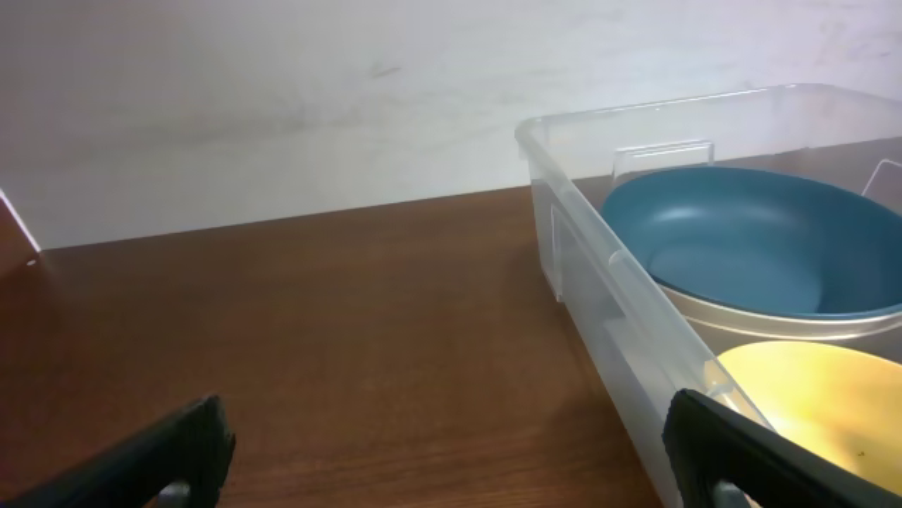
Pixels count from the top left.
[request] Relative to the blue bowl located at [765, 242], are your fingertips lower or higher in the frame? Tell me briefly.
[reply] In the frame, the fingertips appear lower than the blue bowl located at [765, 242].
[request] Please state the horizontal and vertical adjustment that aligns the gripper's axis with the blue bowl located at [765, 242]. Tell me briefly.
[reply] Move 0.265 m to the right and 0.086 m down.
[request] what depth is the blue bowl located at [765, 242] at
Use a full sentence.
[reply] From the look of it, the blue bowl located at [765, 242] is 0.383 m from the camera.
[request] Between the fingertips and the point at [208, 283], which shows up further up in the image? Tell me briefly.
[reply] The point at [208, 283] is further up in the image.
